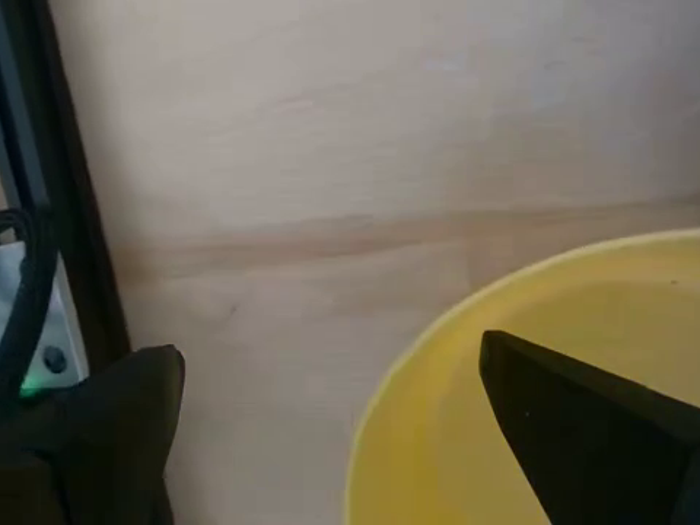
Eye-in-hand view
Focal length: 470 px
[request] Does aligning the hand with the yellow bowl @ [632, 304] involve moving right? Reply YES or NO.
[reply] YES.
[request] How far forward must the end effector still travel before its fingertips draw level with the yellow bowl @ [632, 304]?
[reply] About 0.011 meters.
